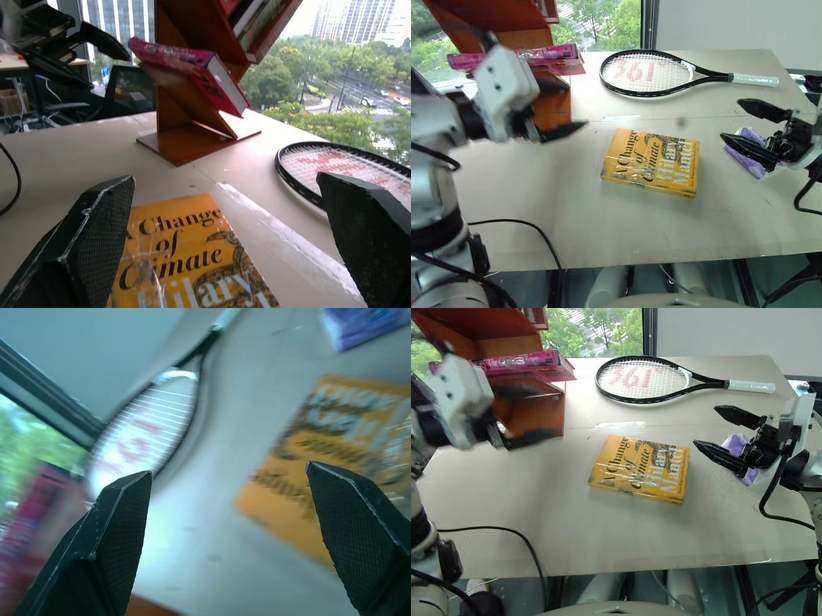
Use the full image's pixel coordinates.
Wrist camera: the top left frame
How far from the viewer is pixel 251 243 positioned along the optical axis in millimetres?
315

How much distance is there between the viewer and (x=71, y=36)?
0.340 meters

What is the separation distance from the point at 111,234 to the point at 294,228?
0.308 meters

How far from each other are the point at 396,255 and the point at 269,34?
19.28 inches

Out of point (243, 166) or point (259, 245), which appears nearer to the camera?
point (259, 245)

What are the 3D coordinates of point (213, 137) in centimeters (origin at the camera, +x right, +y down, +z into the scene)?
(2.5, -3.9, 59.1)

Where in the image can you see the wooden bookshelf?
(193,137)

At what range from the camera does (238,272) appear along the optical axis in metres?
0.252

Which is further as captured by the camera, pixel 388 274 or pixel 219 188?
pixel 219 188

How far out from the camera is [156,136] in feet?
1.923

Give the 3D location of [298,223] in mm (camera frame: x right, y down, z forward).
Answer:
(132, 94, 346)

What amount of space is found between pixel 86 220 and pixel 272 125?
65.7 cm

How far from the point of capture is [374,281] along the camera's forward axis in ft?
0.221

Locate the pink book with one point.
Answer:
(193, 68)

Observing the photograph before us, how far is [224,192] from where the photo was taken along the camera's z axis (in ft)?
1.338

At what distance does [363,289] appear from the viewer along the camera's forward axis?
2.81 inches

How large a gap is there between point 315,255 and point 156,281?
187 mm

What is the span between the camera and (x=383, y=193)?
7.2 cm

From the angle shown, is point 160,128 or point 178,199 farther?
point 160,128
